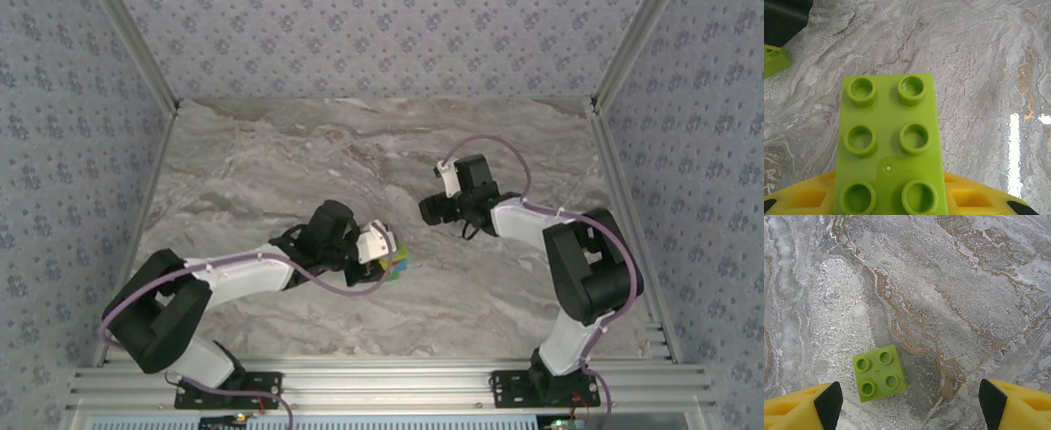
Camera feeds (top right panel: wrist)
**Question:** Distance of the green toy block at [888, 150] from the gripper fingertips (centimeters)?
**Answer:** 4 centimeters

